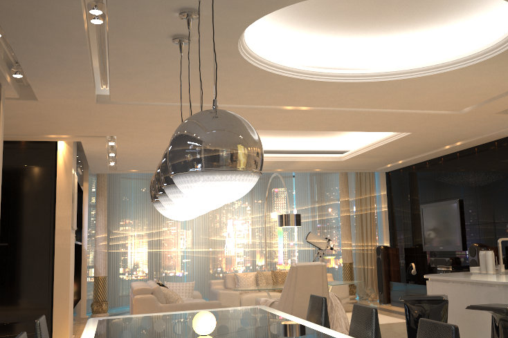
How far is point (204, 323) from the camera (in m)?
3.243
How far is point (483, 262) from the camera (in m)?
5.426
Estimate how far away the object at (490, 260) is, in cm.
536.1
